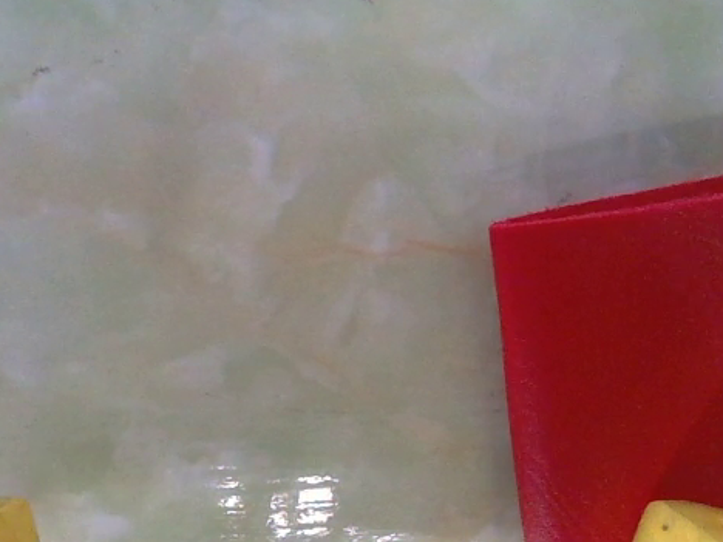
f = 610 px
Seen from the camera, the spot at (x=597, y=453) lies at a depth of nine centimetres.
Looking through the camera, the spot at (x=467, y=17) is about nine centimetres away.
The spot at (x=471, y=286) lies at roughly ten centimetres from the camera.
